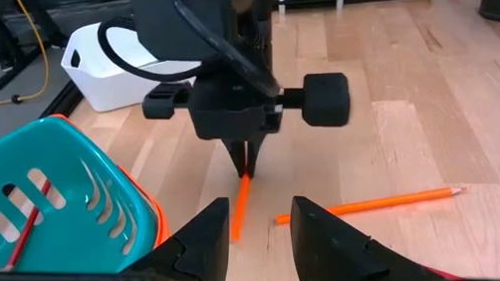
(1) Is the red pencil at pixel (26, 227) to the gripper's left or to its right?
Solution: left
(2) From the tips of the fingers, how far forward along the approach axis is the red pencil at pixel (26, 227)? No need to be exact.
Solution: approx. 19 cm
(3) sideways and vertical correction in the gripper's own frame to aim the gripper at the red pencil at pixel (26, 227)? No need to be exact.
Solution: 22 cm to the left / 13 cm down
